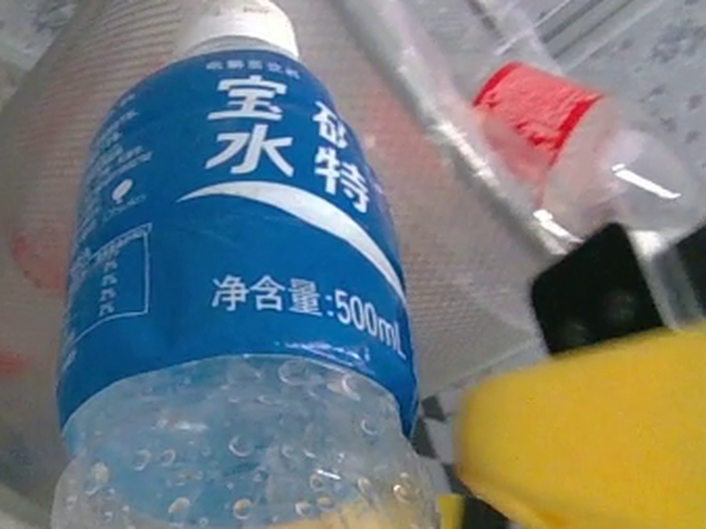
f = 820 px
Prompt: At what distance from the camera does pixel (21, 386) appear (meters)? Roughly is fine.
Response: 0.33 meters.

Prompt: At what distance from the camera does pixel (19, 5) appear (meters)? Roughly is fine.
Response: 0.59 meters.

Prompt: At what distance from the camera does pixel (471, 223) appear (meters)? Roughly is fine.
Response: 0.25 meters.

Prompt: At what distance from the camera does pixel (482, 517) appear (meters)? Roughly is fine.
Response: 0.22 meters.

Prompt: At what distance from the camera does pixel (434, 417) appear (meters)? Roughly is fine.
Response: 0.71 meters.

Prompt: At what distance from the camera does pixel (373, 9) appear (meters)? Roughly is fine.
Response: 0.22 meters.

